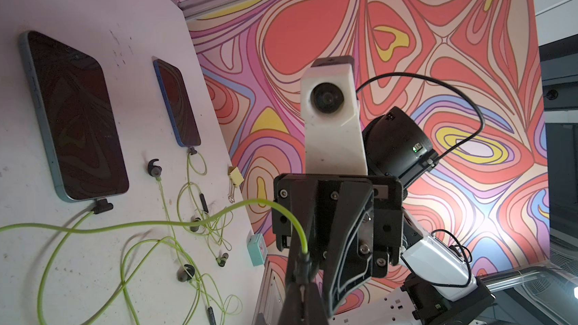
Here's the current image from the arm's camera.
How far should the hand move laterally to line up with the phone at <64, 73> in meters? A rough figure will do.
0.23 metres left to line up with the phone at <64, 73>.

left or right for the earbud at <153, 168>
Left, I think.

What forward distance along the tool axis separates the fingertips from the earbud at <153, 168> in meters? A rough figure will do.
Estimated 0.21 metres.

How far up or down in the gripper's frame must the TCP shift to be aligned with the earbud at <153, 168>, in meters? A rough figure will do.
The gripper's vertical error to the earbud at <153, 168>, expressed in its own frame, is 0.05 metres down.

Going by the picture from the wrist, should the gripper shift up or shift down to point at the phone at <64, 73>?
Up from the camera's view.

